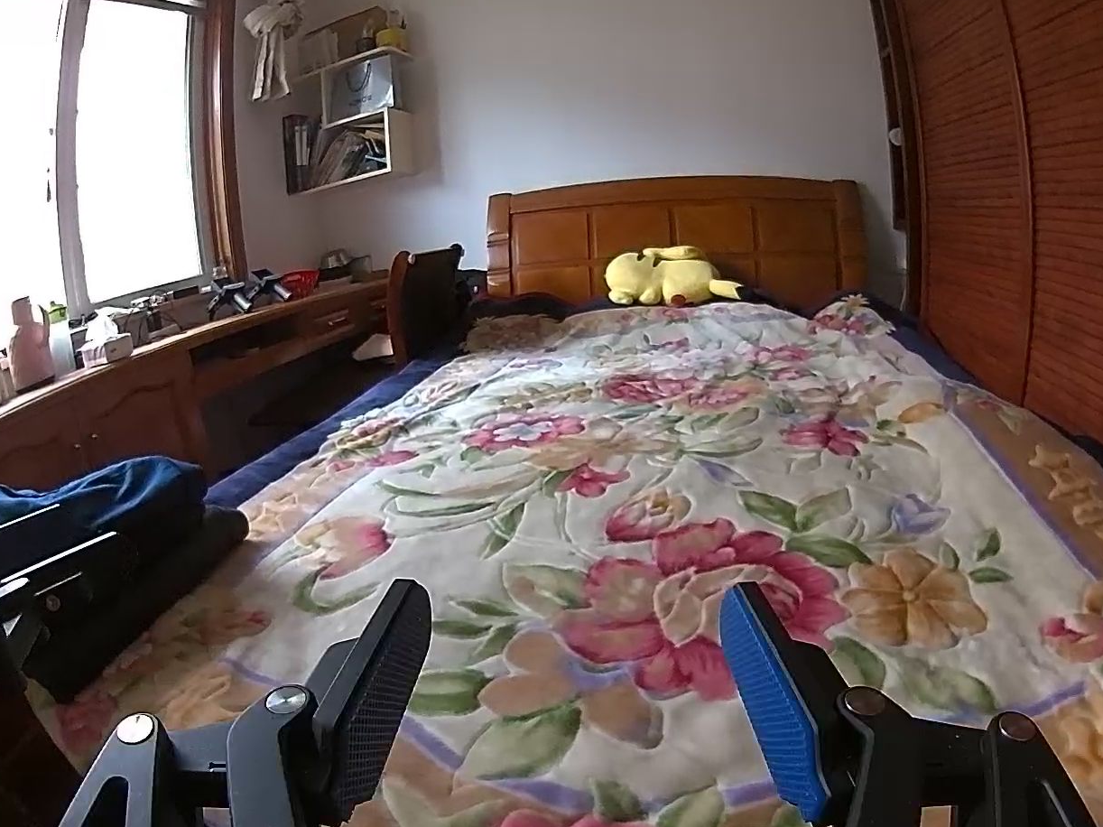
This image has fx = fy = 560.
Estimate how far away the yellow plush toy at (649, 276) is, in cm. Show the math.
Actual size ≈ 37.1 cm
Edge pixels: (605, 278), (716, 273)
Apparent size = √((716 - 605)² + (278 - 273)²) = 111 px
Distance = focal length × actual size / apparent size = 560 × 37.1 / 111 = 187.2 cm
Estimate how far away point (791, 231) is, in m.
1.824
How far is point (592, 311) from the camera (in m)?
1.787
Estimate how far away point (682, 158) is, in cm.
186.5
